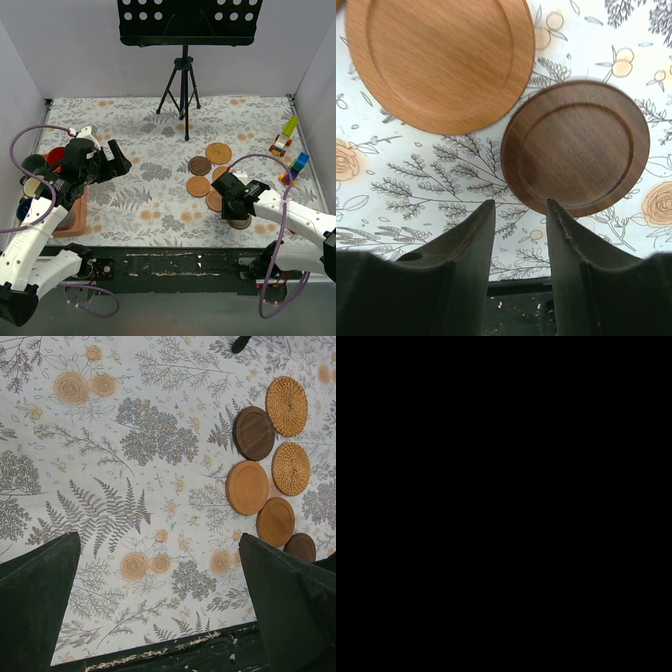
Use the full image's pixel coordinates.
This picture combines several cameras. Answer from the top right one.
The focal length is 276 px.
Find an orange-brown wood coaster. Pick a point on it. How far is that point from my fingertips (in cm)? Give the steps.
Where the fingertips would meet: at (520, 206), depth ≈ 14.9 cm
Orange-brown wood coaster: at (439, 59), depth ≈ 13.6 cm
Ahead = object depth - fingertip depth = 13.6 - 14.9 = -1.3 cm
Right of the fingertips ≈ -4.0 cm
Down from the fingertips ≈ -7.5 cm
Straight-line distance = √(ahead² + right² + down²) = √((-1.3)² + (-4.0)² + (-7.5)²) = 8.6 cm
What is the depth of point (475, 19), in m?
0.129
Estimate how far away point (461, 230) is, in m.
0.100
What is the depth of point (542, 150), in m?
0.163
